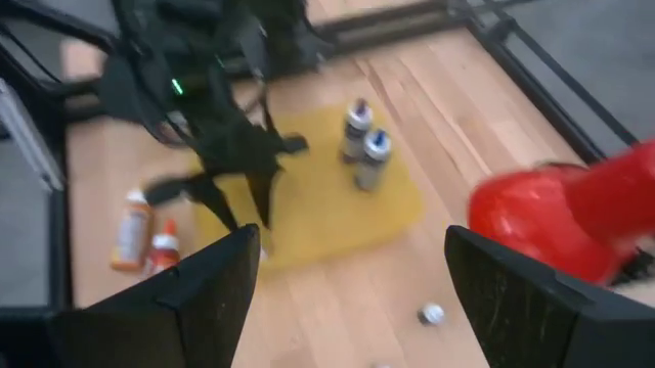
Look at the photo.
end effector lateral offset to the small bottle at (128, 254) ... left: 239 millimetres
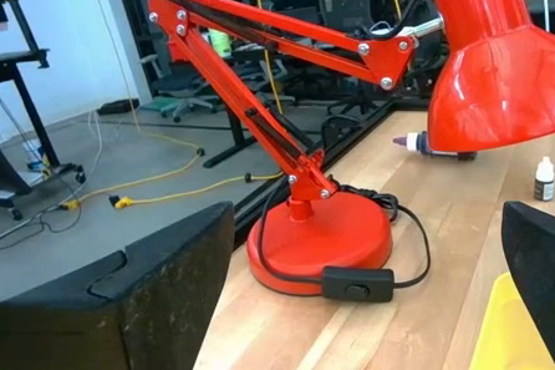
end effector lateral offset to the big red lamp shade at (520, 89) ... right: 100 millimetres
